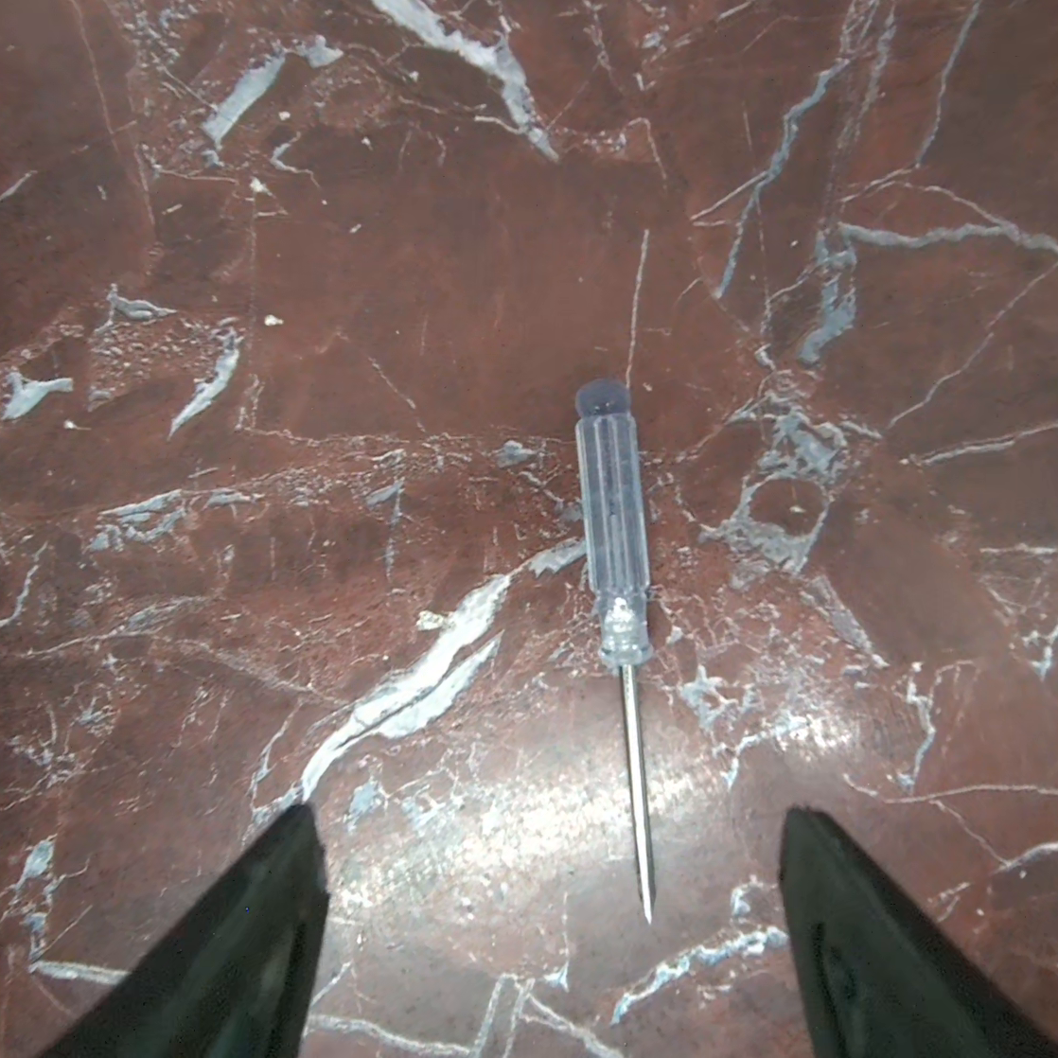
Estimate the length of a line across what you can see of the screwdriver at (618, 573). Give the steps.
Actual size ≈ 14.9 cm
Opposite edges: (600, 379), (652, 918)
Size in the image = √((652 - 600)² + (918 - 379)²) = 542 px
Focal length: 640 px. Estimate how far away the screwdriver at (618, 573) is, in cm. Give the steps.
Distance = focal length × actual size / size in the image = 640 × 14.9 / 542 = 17.6 cm
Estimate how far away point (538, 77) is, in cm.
19.4
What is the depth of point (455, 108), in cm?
19.6
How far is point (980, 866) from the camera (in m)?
0.18
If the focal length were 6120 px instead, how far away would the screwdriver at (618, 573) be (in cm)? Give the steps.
Distance = focal length × actual size / size in the image = 6120 × 14.9 / 542 = 168.2 cm
